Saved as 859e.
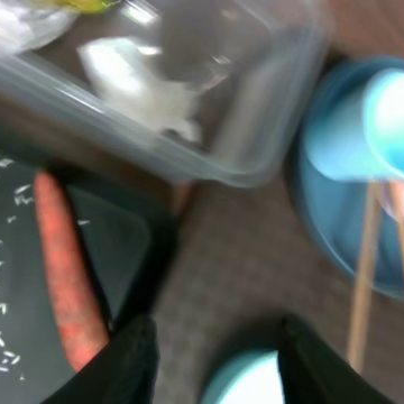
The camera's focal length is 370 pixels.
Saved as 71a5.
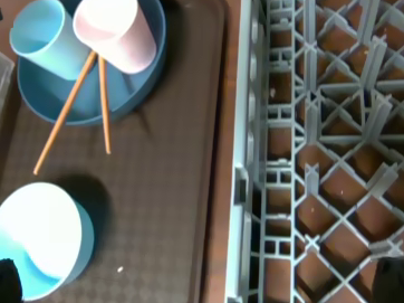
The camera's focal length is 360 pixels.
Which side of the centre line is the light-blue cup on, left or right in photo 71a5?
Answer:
left
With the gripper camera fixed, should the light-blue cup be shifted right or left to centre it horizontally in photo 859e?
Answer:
left
